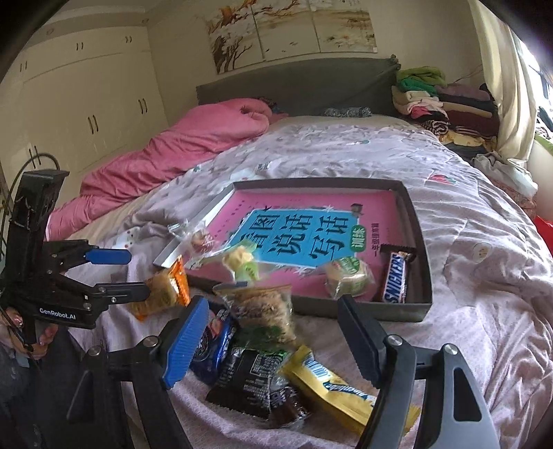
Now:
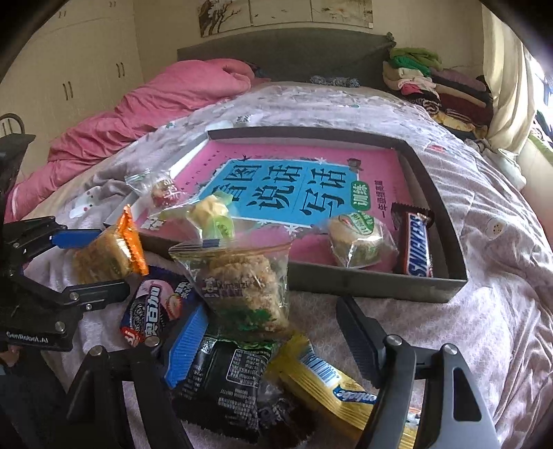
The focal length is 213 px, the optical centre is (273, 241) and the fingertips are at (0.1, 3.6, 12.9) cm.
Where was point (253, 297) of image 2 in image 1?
[269, 318]
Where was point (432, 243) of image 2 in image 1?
[412, 274]
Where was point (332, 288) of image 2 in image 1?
[327, 313]
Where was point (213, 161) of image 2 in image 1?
[239, 211]
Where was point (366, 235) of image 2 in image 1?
[352, 274]
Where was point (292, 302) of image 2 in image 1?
[298, 322]
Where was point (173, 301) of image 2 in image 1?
[215, 322]
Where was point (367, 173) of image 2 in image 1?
[367, 216]
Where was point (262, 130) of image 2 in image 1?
[280, 182]
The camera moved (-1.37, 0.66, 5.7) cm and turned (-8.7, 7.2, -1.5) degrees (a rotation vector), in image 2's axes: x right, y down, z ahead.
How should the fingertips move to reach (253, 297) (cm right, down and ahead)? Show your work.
Same point in image 1: (269, 318)
Lens distortion: too large to triangulate
Depth ≈ 9.6 cm
Right of the camera = (x - centre x) × depth / focal length = (253 - 273) × 9.6 / 213 = -0.9 cm
Down from the camera = (y - centre y) × depth / focal length = (297 - 241) × 9.6 / 213 = 2.5 cm
From the fingertips = (right, down, depth) - fingertips = (-0.9, 2.5, 9.6) - (0.1, 3.6, 12.9) = (-1.0, -1.1, -3.3) cm
Between the fingers? no
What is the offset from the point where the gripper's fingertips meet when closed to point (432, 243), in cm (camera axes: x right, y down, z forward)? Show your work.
Same point in image 1: (412, 274)
Lens distortion: too large to triangulate
Depth ≈ 13.5 cm
Right of the camera ≈ 12.6 cm
Down from the camera ≈ 0.1 cm
From the fingertips = (right, down, depth) - fingertips = (12.6, 0.1, 13.5) - (0.1, 3.6, 12.9) = (12.5, -3.5, 0.6) cm
Between the fingers? no
